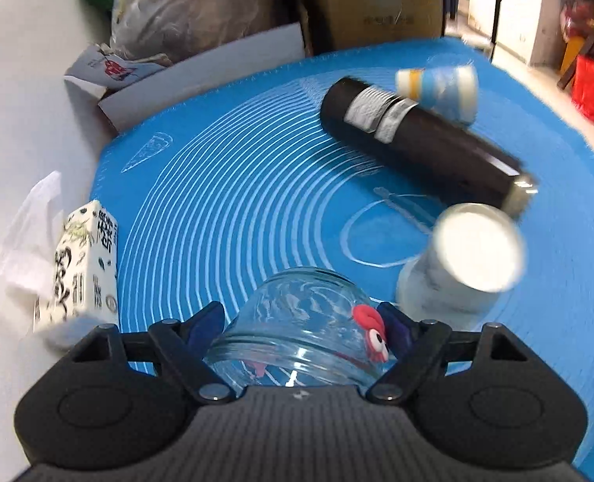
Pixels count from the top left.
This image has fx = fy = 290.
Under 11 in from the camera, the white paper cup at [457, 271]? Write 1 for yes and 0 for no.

1

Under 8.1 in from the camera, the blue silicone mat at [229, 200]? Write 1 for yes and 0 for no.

0

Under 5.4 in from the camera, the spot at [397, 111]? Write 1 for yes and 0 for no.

0

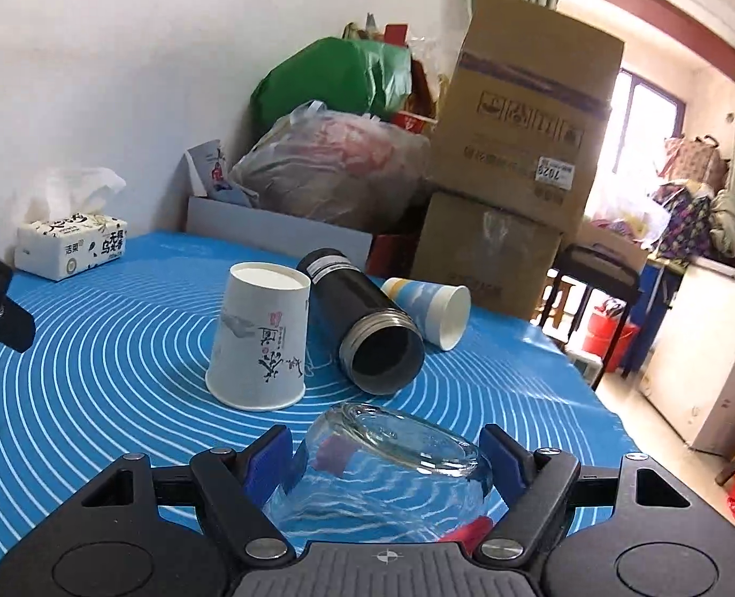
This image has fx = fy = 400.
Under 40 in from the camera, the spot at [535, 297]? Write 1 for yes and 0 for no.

1

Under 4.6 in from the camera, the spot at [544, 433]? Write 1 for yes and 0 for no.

0

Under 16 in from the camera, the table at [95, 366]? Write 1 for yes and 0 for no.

1

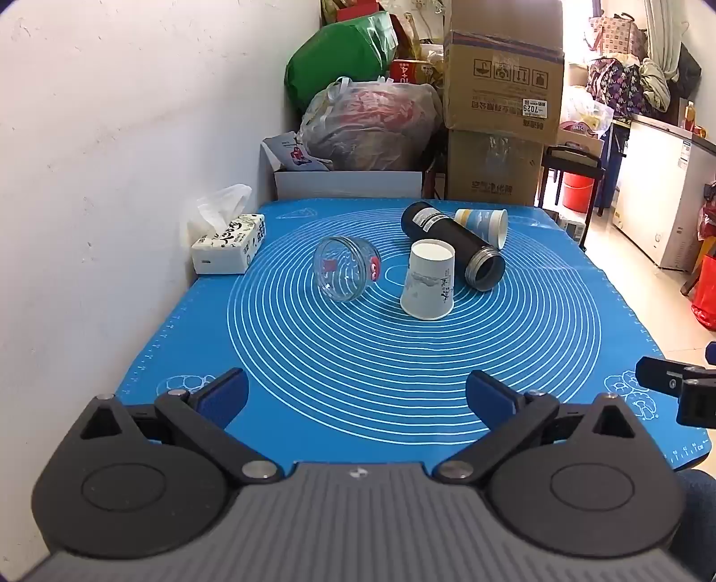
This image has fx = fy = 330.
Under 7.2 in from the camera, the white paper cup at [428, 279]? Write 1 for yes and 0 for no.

0

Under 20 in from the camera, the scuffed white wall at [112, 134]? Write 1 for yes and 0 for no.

1

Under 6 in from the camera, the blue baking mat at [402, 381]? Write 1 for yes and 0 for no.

0

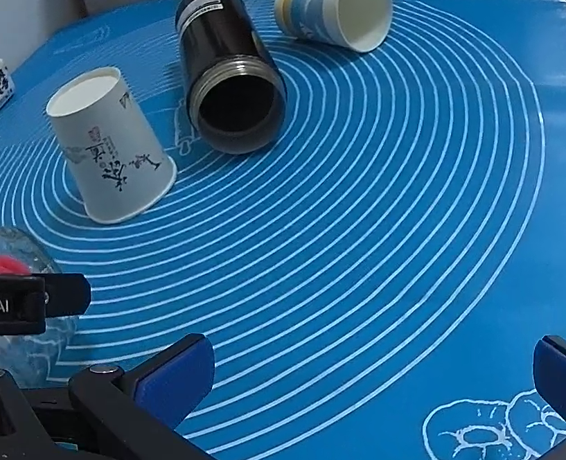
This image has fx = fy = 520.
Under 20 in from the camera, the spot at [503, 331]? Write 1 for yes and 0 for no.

1

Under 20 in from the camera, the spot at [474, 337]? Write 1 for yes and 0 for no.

1

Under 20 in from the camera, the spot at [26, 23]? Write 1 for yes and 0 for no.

0

